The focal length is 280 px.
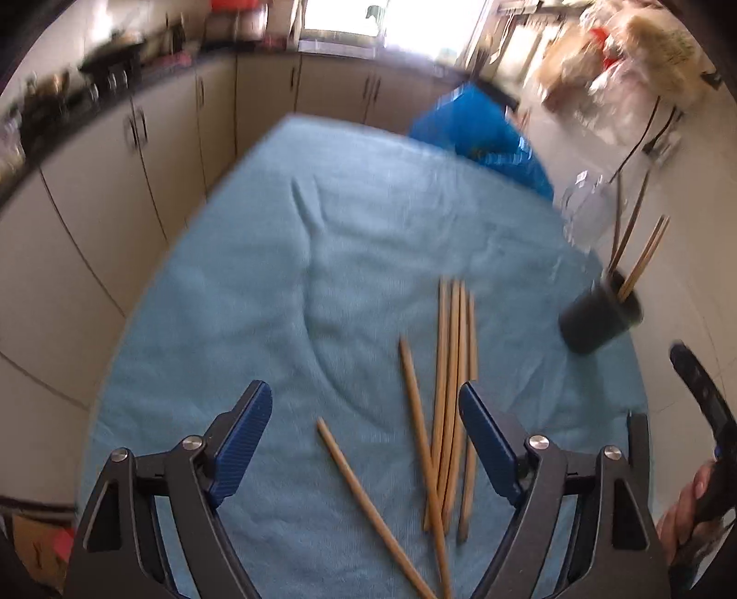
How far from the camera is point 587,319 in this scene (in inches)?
10.40

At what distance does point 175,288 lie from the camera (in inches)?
8.50

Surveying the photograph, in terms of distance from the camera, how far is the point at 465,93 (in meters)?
0.57

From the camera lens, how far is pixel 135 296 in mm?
864

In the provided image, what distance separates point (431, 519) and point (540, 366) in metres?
0.20

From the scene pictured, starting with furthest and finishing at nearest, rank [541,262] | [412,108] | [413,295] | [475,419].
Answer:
1. [412,108]
2. [541,262]
3. [413,295]
4. [475,419]

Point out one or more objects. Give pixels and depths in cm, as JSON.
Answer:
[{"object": "blue tablecloth", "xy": [323, 258], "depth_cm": 27.5}, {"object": "dark cup", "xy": [598, 316], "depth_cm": 24.8}, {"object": "blue plastic bag", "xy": [483, 134], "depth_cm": 66.6}]

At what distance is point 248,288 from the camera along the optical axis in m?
0.24

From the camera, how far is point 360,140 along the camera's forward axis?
45.1 cm

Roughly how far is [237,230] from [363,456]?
24.6cm

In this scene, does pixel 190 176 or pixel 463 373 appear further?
pixel 190 176

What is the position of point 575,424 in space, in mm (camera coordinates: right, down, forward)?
(237, 132, 235)

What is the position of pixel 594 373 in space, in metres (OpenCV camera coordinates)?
(0.313, 0.089, 0.285)

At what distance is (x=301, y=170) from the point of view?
35.5 cm

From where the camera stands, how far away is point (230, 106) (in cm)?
110.0

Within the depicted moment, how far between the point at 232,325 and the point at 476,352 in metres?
0.22

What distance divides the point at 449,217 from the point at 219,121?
1397 millimetres

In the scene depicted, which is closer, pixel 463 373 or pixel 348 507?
pixel 348 507
